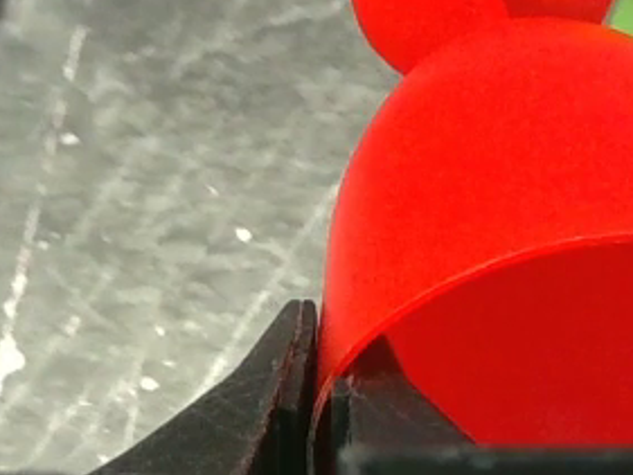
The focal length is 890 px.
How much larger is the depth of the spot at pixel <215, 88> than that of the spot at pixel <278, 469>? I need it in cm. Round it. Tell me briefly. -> Approximately 41 centimeters.
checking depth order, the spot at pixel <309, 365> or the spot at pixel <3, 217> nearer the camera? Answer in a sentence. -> The spot at pixel <309, 365> is closer.
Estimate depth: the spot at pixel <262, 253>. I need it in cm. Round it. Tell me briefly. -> Somewhere near 48 centimeters.
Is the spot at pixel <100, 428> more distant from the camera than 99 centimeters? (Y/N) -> N.
